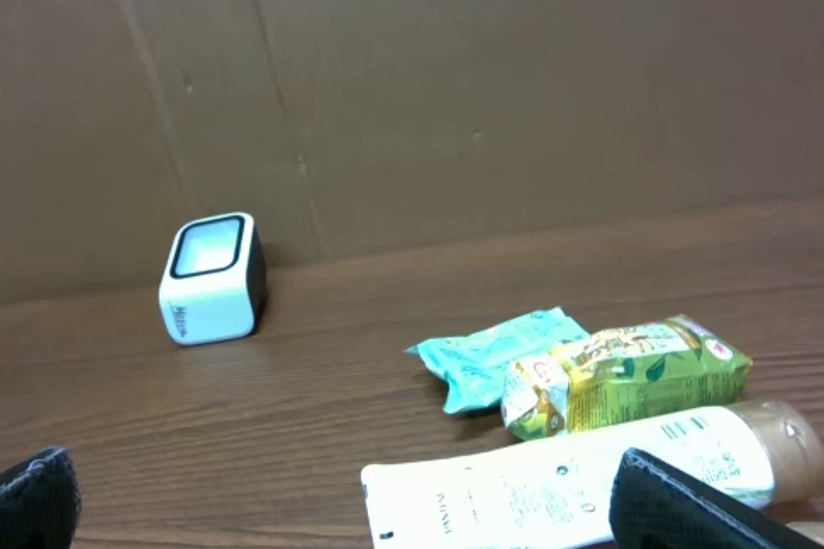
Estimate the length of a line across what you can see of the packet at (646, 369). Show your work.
Actual size ≈ 13.4 cm
Edges: (504, 397), (739, 352)
Size in the image = √((739 − 504)² + (397 − 352)²) = 239 px
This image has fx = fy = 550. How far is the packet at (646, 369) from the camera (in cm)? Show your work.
Distance from the camera = focal length × actual size ÷ size in the image = 550 × 13.4 ÷ 239 = 30.8 cm
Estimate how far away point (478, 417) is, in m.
0.36
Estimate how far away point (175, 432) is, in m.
0.42
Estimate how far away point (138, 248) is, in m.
0.71
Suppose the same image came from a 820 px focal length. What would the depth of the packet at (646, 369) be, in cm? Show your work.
Distance from the camera = focal length × actual size ÷ size in the image = 820 × 13.4 ÷ 239 = 46.0 cm
